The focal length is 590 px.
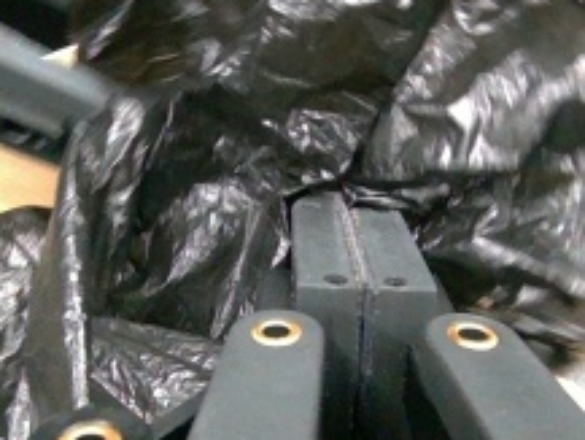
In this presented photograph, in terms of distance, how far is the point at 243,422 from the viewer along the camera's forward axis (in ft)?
0.193

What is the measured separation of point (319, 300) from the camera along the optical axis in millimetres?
83

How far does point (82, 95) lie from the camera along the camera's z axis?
125 millimetres

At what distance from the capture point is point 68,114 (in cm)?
12.8

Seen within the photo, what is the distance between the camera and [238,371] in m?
0.066

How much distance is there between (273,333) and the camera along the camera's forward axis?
0.244 feet

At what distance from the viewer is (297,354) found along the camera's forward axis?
0.069m
